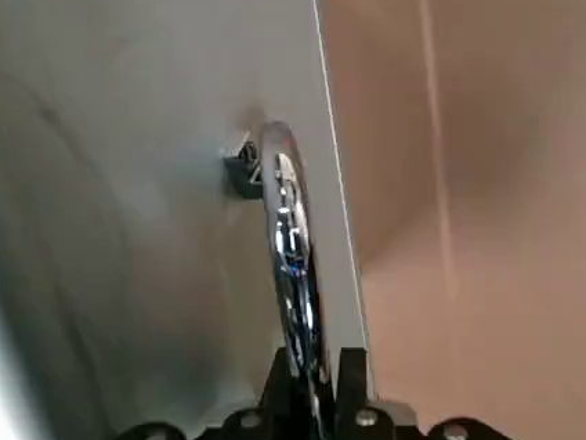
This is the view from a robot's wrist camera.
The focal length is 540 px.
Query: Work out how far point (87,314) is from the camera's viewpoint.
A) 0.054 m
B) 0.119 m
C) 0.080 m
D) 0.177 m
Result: B)
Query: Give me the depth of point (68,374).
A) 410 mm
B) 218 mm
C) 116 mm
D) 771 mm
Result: C)
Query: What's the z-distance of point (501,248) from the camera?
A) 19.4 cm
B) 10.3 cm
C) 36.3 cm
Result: C)
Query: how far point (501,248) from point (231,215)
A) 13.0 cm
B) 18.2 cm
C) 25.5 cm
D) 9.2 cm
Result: C)
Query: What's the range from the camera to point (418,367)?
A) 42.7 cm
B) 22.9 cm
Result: A)
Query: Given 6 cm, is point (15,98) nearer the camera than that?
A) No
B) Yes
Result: A)
